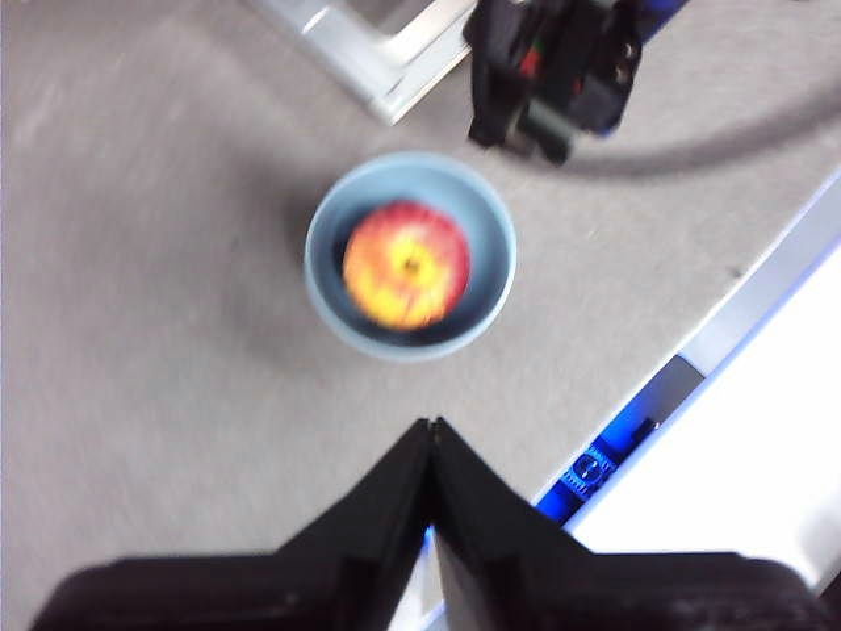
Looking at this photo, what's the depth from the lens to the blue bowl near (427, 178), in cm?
36.3 centimetres

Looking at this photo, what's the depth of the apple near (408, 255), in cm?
33.4 centimetres

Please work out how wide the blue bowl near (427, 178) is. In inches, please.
4.7 inches

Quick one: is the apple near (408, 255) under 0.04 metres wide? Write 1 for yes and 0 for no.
0

